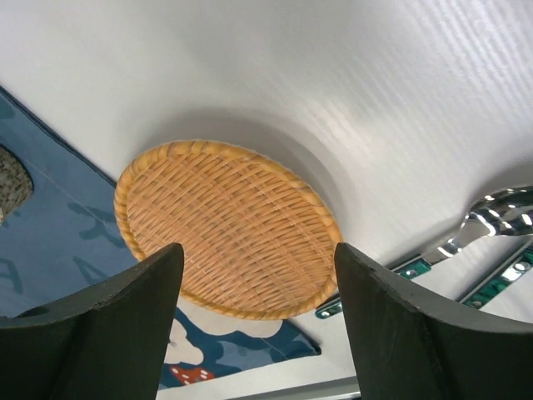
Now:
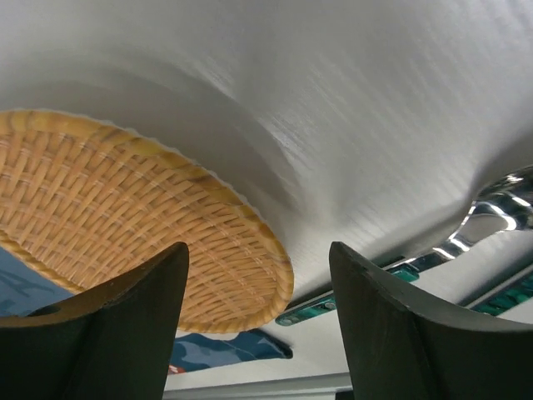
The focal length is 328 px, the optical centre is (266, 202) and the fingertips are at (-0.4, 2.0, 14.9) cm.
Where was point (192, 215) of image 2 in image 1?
[279, 216]
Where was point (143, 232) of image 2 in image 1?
[232, 231]
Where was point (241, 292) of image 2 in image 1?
[298, 281]
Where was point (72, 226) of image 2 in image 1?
[178, 224]
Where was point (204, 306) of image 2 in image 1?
[263, 296]
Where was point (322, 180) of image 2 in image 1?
[370, 193]
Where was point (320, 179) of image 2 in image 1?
[368, 192]
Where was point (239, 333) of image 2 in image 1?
[281, 327]
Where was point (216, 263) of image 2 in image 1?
[284, 257]
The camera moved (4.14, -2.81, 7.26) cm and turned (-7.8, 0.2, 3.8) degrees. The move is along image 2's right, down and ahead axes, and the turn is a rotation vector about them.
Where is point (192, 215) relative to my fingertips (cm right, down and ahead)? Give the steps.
Match in image 1: (279, 216)
Lens distortion: small
Without the rotation = (279, 216) rotated by (7.8, -0.2, -3.8) degrees = (277, 170)
Shift in x = 277 - 192 = 85 px
Pixels from centre = 277 - 266 = 11 px
Depth = (focal length * move right - pixels from centre * move ahead) / shift = (328 * 4.14 - 11 * 7.26) / 85 = (1357.92 - 79.86) / 85 = 1278.06 / 85 = 15.0 cm
Right of the camera = (x - centre x) * depth / focal length = (192 - 266) * 15.0 / 328 = -3.4 cm
Down from the camera = (y - centre y) * depth / focal length = (215 - 202) * 15.0 / 328 = 0.6 cm
From the fingertips = (right, down, depth) - fingertips = (-3.4, 0.6, 15.0) - (-0.4, 2.0, 14.9) = (-3.0, -1.4, 0.1) cm
If I closed now, would that point be between the fingertips? maybe
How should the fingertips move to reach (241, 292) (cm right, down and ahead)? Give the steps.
Match in image 1: (298, 281)
Lens distortion: small
Without the rotation = (298, 281) rotated by (7.8, -0.2, -3.8) degrees = (300, 233)
Shift in x = 300 - 241 = 59 px
Pixels from centre = 300 - 266 = 34 px
Depth = (focal length * move right - pixels from centre * move ahead) / shift = (328 * 4.14 - 34 * 7.26) / 59 = (1357.92 - 246.84) / 59 = 1111.08 / 59 = 18.8 cm
Right of the camera = (x - centre x) * depth / focal length = (241 - 266) * 18.8 / 328 = -1.4 cm
Down from the camera = (y - centre y) * depth / focal length = (292 - 202) * 18.8 / 328 = 5.2 cm
From the fingertips = (right, down, depth) - fingertips = (-1.4, 5.2, 18.8) - (-0.4, 2.0, 14.9) = (-1.0, 3.2, 3.9) cm
If I closed now, would that point be between the fingertips? no
